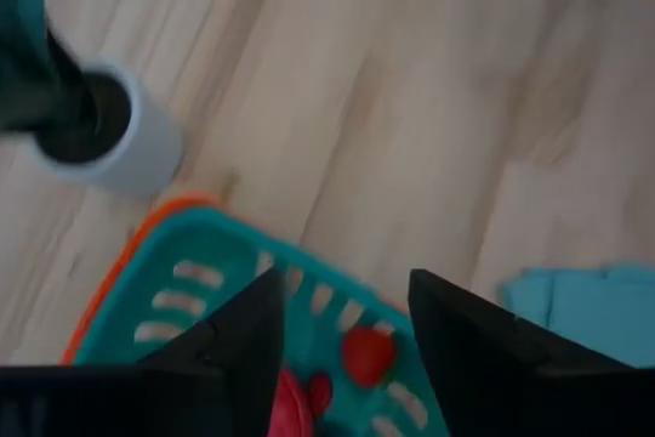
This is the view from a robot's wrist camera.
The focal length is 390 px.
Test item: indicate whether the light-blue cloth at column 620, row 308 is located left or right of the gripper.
right

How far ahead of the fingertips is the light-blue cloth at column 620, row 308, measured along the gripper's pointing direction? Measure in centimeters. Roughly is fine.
roughly 15 cm

